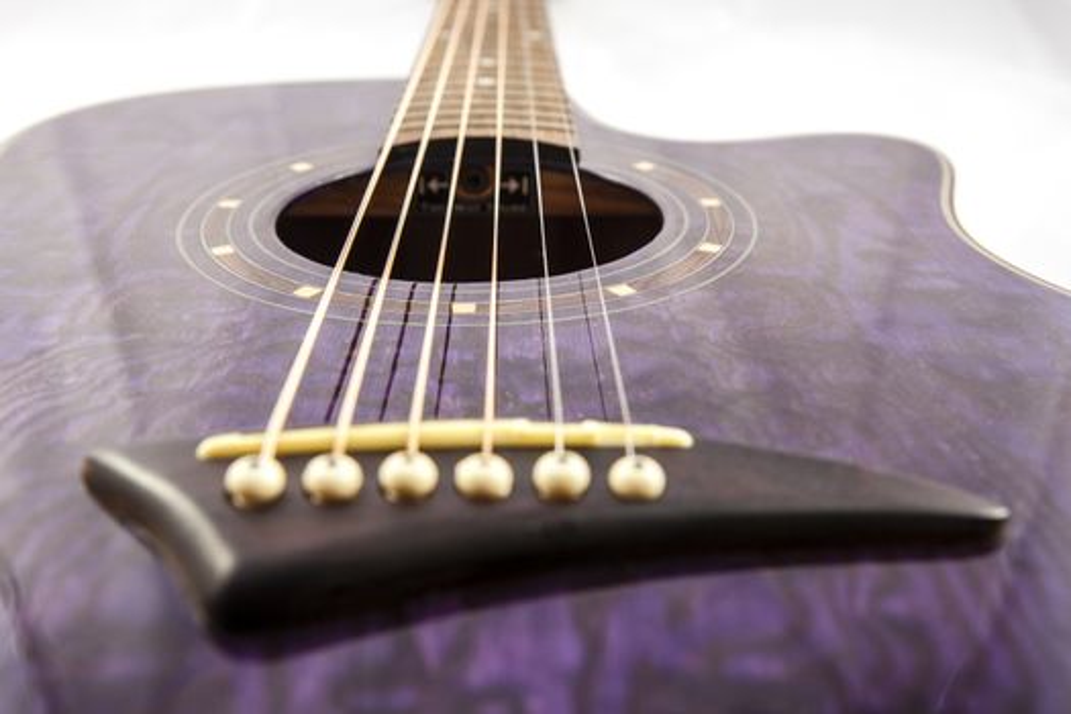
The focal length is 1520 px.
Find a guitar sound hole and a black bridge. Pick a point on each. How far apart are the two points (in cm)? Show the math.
Guitar sound hole: pixel (472, 219), depth ≈ 38.2 cm
Black bridge: pixel (511, 531), depth ≈ 22.6 cm
Offset in the image plane ≈ 6.2 cm
Depth offset = 38.2 - 22.6 = 15.6 cm
Straight-line distance = sqrt(offset in the image plane^2 + depth offset^2) = sqrt(6.2^2 + 15.6^2) = 16.8 cm
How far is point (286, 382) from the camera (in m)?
0.26
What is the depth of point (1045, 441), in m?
0.26
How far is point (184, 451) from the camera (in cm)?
23.7
